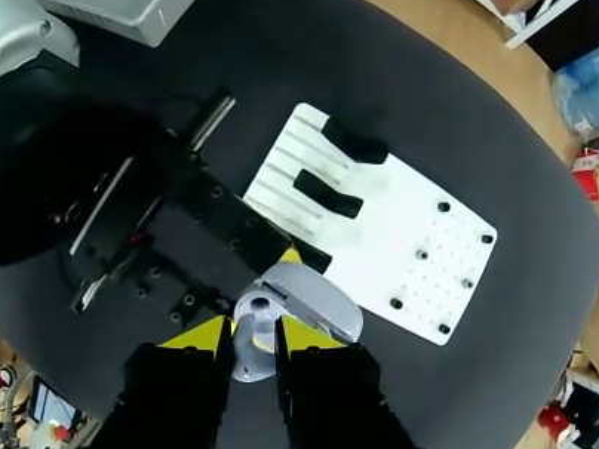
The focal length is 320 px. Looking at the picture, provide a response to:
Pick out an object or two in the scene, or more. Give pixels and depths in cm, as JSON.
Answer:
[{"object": "case", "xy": [304, 303], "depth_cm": 12.2}]

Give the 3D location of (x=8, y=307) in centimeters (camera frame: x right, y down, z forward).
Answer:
(-38.7, 12.3, 27.5)

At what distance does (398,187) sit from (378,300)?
12.3 cm

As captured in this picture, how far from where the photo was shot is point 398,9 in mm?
1127

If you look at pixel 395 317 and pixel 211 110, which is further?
pixel 395 317

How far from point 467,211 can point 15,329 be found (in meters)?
0.609

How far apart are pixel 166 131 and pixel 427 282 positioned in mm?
314

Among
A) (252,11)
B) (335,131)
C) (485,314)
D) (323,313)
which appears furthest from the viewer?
(485,314)

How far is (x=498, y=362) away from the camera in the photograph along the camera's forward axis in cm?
35.9

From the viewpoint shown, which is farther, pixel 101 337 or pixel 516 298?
pixel 516 298

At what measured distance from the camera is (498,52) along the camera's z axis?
119.0 centimetres

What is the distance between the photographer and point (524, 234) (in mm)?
360

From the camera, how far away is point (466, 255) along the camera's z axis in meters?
0.341

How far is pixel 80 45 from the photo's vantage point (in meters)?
0.286

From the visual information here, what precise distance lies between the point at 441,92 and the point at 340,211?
0.699 ft

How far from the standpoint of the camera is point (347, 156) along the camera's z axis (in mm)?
321

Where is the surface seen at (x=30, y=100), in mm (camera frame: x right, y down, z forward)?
(-73, -34, 57)

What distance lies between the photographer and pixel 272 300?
129 mm
